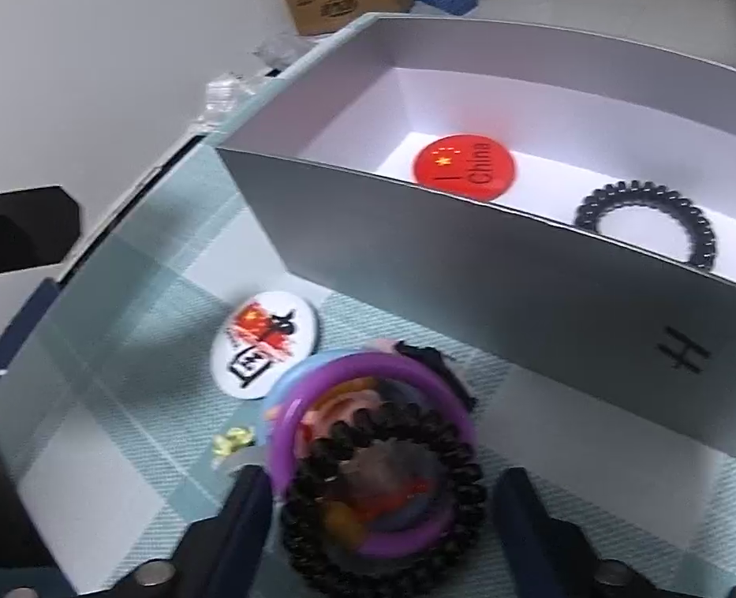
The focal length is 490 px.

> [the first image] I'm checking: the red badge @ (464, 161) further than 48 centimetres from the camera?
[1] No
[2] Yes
[1]
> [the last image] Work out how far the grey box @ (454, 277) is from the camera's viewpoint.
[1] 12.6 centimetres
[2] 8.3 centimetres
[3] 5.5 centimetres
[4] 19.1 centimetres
[1]
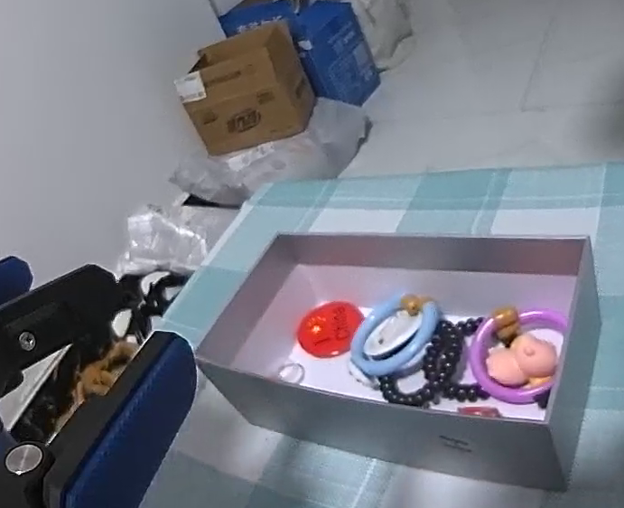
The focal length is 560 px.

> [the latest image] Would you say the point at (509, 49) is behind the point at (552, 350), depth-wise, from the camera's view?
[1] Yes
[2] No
[1]
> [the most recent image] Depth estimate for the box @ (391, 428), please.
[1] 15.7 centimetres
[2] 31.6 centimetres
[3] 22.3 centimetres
[3]
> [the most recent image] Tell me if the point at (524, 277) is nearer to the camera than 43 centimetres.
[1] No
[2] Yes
[2]
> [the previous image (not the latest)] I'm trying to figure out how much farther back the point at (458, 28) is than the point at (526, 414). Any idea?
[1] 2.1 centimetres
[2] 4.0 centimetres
[2]
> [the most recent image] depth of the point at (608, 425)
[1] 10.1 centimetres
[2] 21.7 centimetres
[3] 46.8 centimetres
[2]
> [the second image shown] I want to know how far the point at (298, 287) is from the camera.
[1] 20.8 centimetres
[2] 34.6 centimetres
[2]
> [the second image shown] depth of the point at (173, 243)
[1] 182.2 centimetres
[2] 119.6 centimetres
[2]
